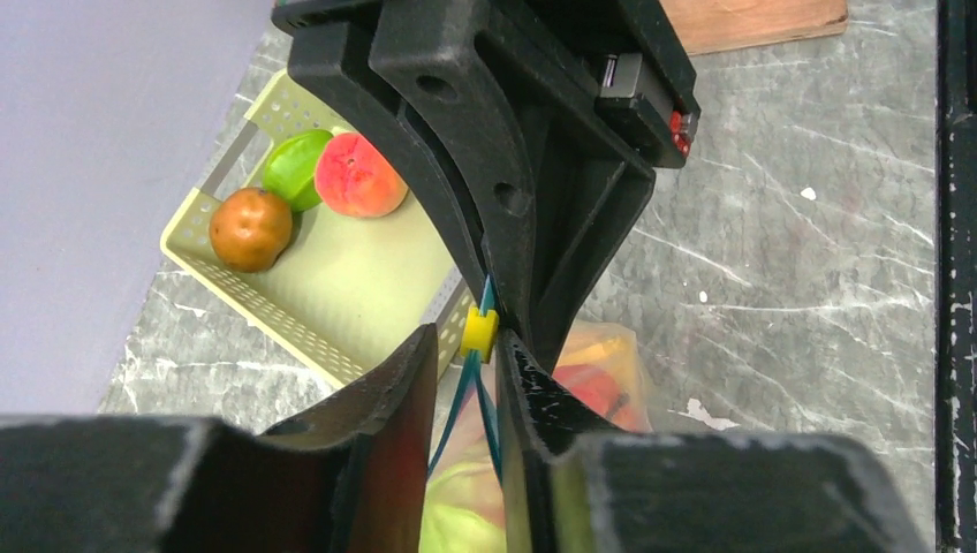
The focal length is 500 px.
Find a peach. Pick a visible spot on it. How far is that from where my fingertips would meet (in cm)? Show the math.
Where the fingertips would meet: pixel (466, 338), depth ≈ 14.9 cm
Peach: pixel (361, 187), depth ≈ 41.6 cm
Ahead = object depth - fingertip depth = 41.6 - 14.9 = 26.7 cm
Right of the fingertips ≈ -9.9 cm
Down from the fingertips ≈ -9.5 cm
Total distance = sqrt(ahead^2 + right^2 + down^2) = sqrt(26.7^2 + (-9.9)^2 + (-9.5)^2) = 30.0 cm
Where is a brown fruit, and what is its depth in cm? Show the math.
Location: (252, 216)
Edge pixels: (225, 263), (275, 195)
Apparent span = sqrt((275 - 225)^2 + (263 - 195)^2) = 84 px
True span ≈ 8.0 cm
Distance = focal length * true span / apparent span = 500 * 8.0 / 84 = 47.6 cm
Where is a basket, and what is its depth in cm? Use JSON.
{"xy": [361, 281], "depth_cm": 45.8}
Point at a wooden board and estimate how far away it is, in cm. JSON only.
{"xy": [720, 25], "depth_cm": 41.4}
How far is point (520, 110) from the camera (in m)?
0.107
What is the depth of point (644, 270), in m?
0.376
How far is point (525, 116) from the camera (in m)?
0.108
